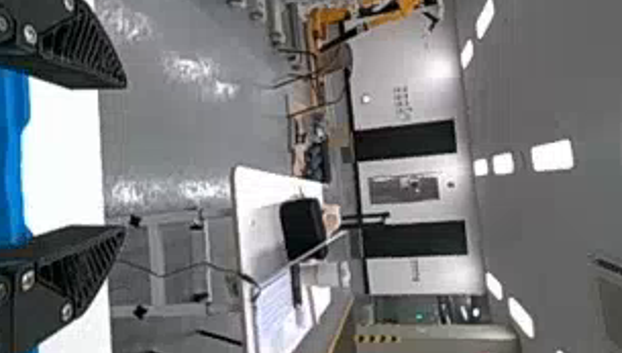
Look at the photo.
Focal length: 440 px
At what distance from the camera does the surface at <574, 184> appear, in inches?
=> About 176.9 in from the camera.
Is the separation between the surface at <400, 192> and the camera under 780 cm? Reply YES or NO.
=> NO
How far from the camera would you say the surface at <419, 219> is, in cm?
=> Somewhere near 967.9 cm.
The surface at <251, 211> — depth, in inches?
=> 48.9 in, roughly.
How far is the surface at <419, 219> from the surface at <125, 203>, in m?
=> ~8.459 m
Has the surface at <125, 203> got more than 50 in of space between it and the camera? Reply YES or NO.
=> YES
